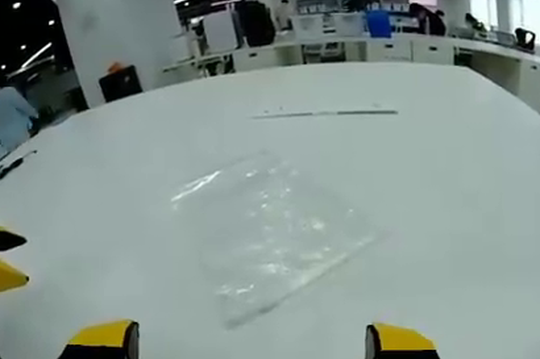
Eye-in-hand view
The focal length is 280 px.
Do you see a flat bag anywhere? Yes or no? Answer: yes
